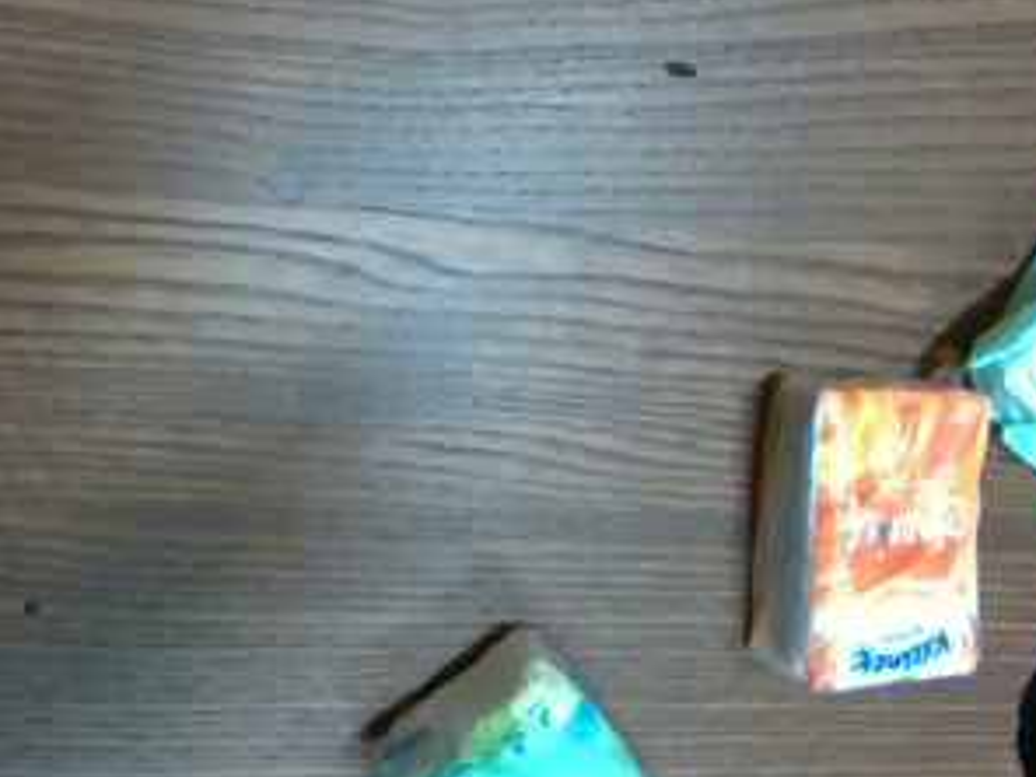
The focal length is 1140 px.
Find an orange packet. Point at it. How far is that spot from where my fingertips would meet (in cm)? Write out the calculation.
Where the fingertips would meet: at (466, 675), depth ≈ 9.5 cm
Orange packet: at (866, 533), depth ≈ 27.8 cm
Ahead = object depth - fingertip depth = 27.8 - 9.5 = 18.3 cm
Right of the fingertips ≈ 9.6 cm
Down from the fingertips ≈ 3.0 cm
Distance = √(ahead² + right² + down²) = √(18.3² + 9.6² + 3.0²) = 20.9 cm
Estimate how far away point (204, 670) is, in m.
0.268
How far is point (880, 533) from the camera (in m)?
0.279
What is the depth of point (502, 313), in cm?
28.3
